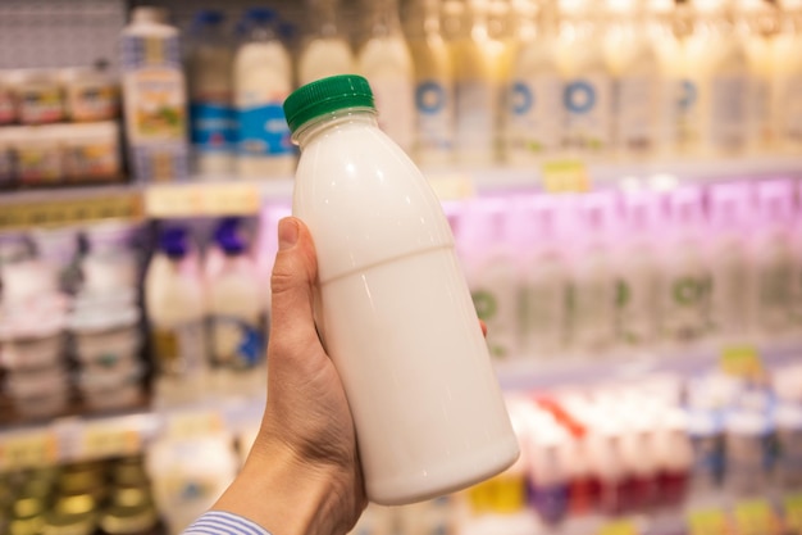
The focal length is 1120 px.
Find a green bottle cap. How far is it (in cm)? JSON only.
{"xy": [327, 98], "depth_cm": 50.0}
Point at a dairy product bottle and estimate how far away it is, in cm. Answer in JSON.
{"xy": [392, 303], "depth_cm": 48.5}
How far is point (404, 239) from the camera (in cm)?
49.1
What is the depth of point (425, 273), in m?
0.492
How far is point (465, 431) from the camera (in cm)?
48.8
